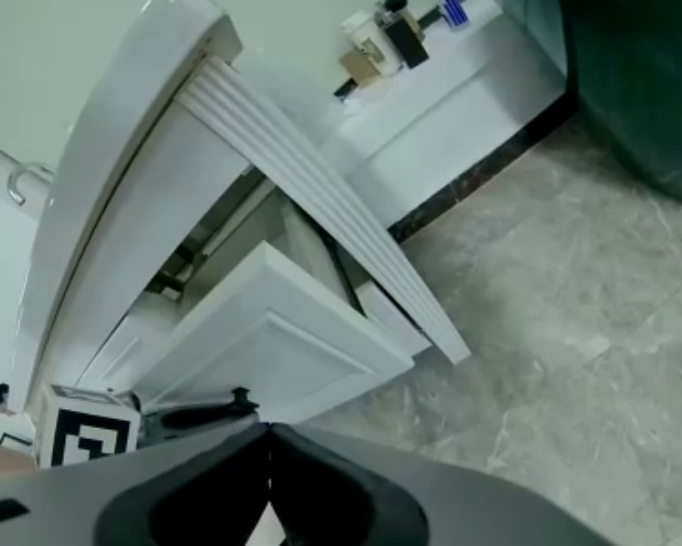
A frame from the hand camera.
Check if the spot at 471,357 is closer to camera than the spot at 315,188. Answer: no
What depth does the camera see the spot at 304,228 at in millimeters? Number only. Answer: 306
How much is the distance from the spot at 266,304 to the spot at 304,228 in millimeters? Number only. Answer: 138
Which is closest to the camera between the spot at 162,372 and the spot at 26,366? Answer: spot at 162,372
